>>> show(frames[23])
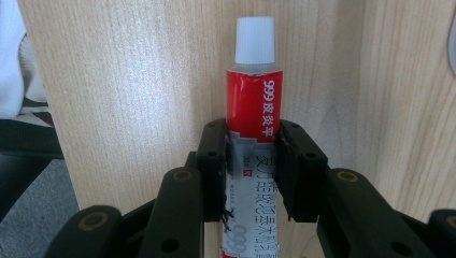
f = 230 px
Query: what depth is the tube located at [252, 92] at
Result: 0.073 meters.
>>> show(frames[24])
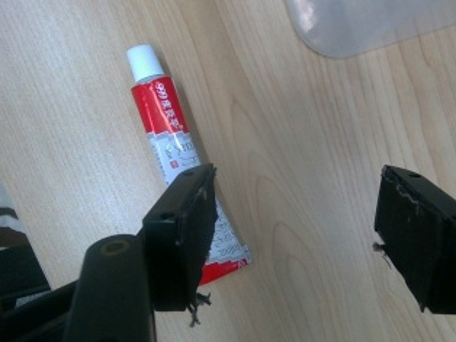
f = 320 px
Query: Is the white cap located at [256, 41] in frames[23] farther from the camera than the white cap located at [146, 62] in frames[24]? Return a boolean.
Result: False
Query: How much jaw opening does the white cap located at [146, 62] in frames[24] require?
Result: 0.013 meters.
